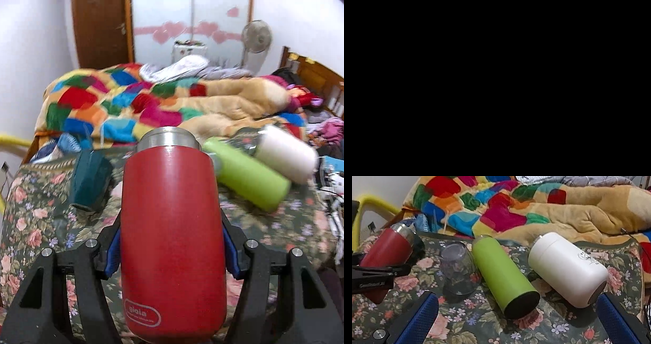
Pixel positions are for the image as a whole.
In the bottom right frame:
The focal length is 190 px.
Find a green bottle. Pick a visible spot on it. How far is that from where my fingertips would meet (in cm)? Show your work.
Where the fingertips would meet: pixel (517, 293), depth ≈ 12.9 cm
Green bottle: pixel (505, 274), depth ≈ 30.9 cm
Ahead = object depth − fingertip depth = 30.9 − 12.9 = 18.0 cm
Right of the fingertips ≈ -1.8 cm
Down from the fingertips ≈ 1.8 cm
Straight-line distance = √(ahead² + right² + down²) = √(18.0² + (-1.8)² + 1.8²) = 18.2 cm
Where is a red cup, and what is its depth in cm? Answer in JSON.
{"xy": [389, 248], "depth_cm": 23.6}
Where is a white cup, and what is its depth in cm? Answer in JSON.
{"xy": [567, 268], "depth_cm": 29.0}
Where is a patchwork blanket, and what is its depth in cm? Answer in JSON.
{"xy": [521, 204], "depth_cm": 80.4}
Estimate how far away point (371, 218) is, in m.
1.215
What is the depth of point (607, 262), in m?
0.409
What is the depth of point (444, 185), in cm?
82.8
